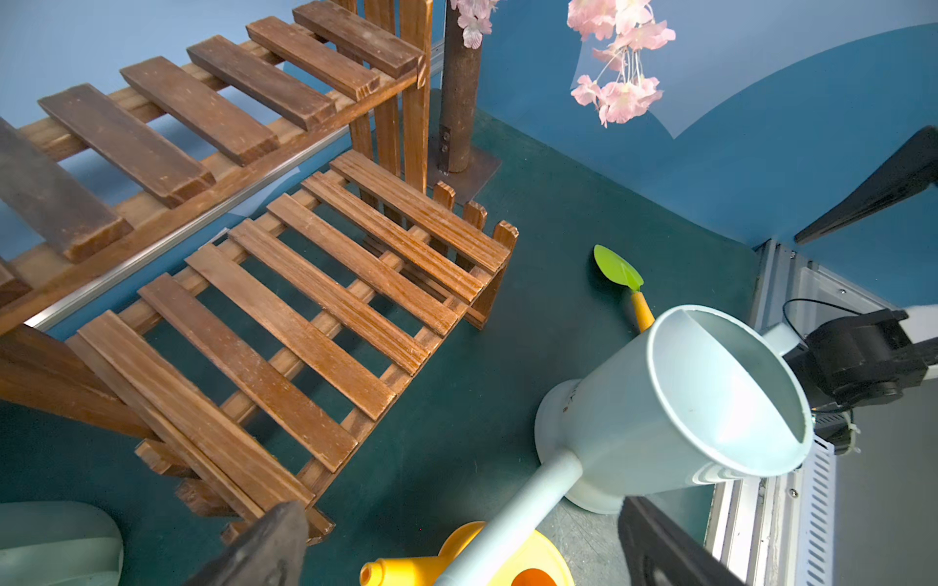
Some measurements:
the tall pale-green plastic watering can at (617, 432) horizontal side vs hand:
right
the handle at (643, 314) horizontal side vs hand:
right
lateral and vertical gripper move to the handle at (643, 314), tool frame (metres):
0.25 right, 0.12 down
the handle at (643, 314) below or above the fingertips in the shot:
above
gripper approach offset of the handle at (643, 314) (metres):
0.34
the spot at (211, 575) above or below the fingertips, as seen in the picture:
below
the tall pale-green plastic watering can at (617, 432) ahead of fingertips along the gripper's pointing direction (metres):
0.13
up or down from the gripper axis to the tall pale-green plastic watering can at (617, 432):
down
